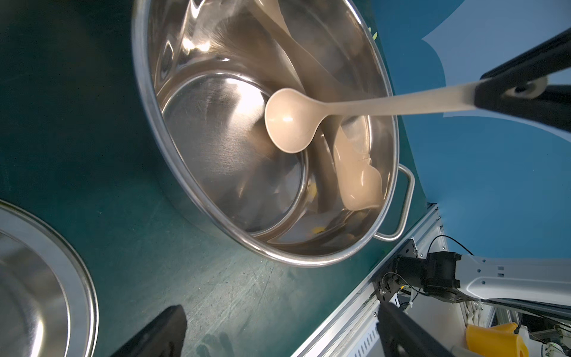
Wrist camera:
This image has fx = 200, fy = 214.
Question: Is the spoon at (x=296, y=113) on the left or right of the gripper as seen in the photo? Answer in JSON.
Answer: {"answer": "right"}

Question: How much do I need to move up or down, in my own frame, to center the gripper on the spoon at (x=296, y=113), in mm? Answer in JSON. Use signs: + is down.
Answer: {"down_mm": -48}

Question: What is the depth gap between the gripper fingertips and the spoon at (x=296, y=113), along the approach direction only, in mm? Answer in JSON.
Answer: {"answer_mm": 242}

